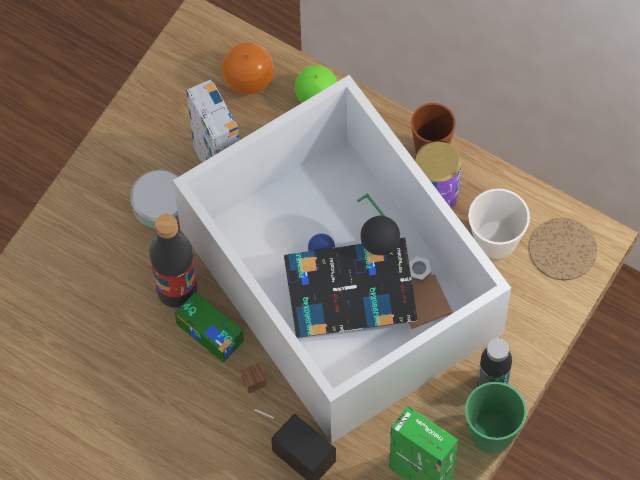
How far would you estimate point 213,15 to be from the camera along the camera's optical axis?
3744 millimetres

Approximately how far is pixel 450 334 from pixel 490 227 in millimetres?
268

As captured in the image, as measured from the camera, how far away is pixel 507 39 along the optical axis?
403.9 cm

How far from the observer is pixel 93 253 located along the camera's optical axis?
3.585 metres

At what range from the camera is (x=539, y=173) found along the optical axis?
4.395 meters

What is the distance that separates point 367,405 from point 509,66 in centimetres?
90.8

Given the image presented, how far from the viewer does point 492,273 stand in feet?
11.091

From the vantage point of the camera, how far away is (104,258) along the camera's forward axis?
3.581 meters

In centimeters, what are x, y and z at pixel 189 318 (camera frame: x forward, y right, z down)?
(349.3, -18.7, 11.2)

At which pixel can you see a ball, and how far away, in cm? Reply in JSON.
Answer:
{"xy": [380, 235], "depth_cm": 343.8}

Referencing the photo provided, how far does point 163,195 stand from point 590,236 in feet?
2.065

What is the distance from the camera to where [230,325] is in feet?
11.444

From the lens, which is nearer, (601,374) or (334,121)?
(334,121)

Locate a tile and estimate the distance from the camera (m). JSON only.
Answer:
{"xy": [429, 302], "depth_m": 3.537}

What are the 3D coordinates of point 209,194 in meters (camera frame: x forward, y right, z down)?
(3.522, -0.159, -0.066)

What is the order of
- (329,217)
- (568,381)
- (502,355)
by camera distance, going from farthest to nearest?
(568,381)
(329,217)
(502,355)

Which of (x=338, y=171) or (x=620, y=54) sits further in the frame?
(x=620, y=54)

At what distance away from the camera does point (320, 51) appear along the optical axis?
4.480 m

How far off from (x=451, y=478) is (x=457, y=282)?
0.301 metres
